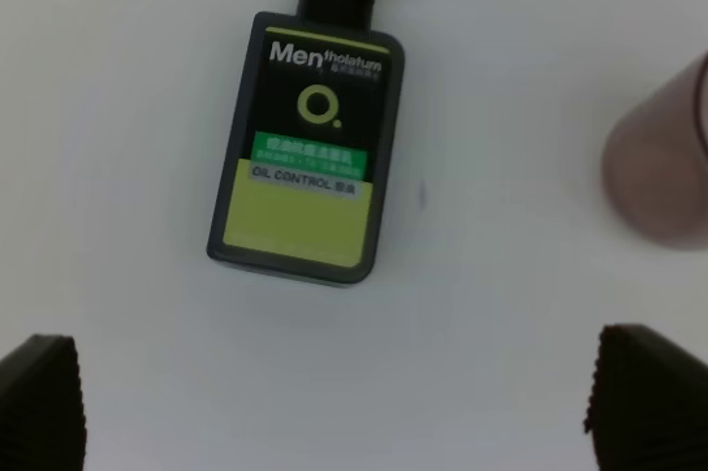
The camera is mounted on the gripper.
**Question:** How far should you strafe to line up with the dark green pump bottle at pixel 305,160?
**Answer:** 0.6cm to the left.

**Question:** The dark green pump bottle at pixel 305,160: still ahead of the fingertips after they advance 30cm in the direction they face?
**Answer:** No.

